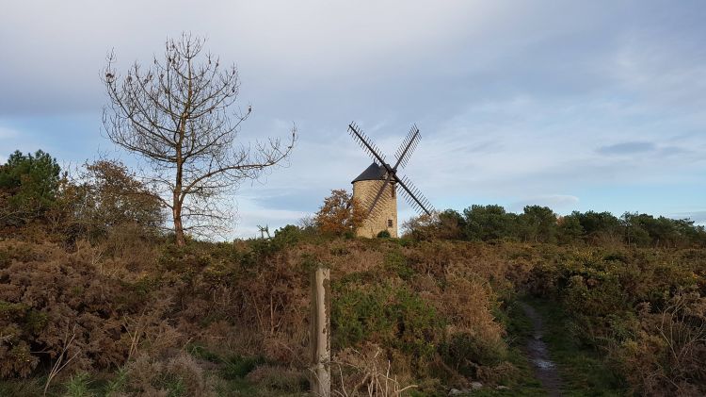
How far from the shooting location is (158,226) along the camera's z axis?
19531mm

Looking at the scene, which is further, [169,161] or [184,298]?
[169,161]

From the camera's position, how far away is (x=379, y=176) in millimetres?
45094

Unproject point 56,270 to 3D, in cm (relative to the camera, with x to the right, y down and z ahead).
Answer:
(-498, 120, 879)

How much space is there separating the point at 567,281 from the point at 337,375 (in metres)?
9.51

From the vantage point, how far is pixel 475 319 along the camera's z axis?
10.8 m

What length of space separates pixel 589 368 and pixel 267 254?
21.7 ft

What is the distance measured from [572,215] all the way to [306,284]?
138ft

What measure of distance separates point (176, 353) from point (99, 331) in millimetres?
1206

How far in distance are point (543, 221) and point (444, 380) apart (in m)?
38.7

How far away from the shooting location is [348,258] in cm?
1880

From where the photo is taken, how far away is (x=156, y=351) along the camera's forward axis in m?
7.70

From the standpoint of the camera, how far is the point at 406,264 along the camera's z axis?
18062mm

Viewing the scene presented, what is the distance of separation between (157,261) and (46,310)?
3956mm

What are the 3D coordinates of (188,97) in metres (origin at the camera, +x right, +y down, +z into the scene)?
(-5.33, -3.27, 17.00)

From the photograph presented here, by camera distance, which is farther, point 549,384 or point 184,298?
point 184,298

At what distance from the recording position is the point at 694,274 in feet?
40.0

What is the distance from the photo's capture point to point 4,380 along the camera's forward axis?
682 centimetres

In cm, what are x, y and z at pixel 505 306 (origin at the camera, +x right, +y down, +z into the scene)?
(449, 315, 1539)

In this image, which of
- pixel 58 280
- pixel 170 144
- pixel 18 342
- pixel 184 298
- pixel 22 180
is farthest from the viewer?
pixel 22 180

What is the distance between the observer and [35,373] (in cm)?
737

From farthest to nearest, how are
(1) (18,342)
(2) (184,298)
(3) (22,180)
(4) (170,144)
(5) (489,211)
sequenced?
(5) (489,211) > (3) (22,180) > (4) (170,144) > (2) (184,298) > (1) (18,342)

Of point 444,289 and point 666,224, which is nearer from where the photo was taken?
point 444,289
